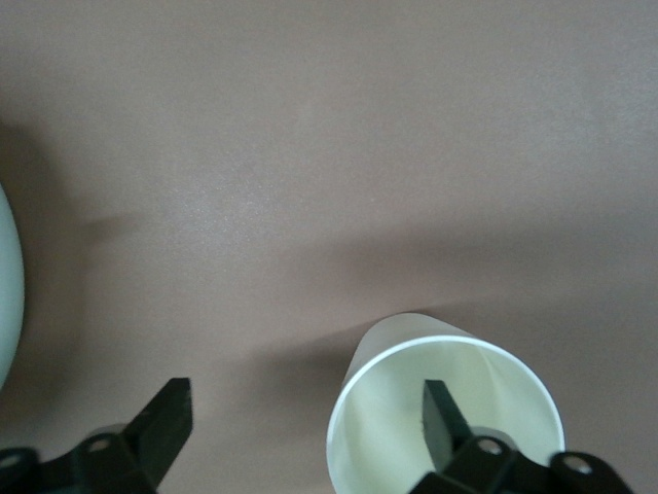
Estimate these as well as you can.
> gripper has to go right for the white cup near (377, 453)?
yep
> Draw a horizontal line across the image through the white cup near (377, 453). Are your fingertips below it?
Nope.
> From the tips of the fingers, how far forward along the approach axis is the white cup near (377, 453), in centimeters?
Around 1.7 cm to go.
